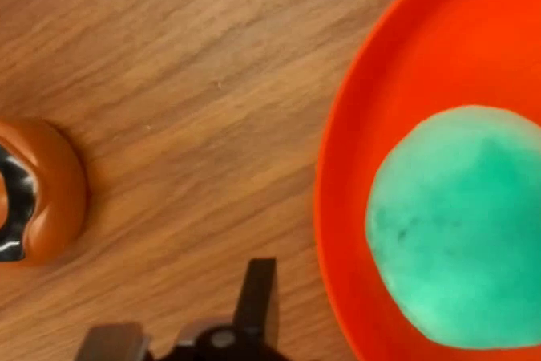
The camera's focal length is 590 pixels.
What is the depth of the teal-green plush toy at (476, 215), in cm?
16.2
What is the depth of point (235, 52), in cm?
21.8
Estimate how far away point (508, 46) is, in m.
0.19
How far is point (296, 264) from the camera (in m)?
0.23
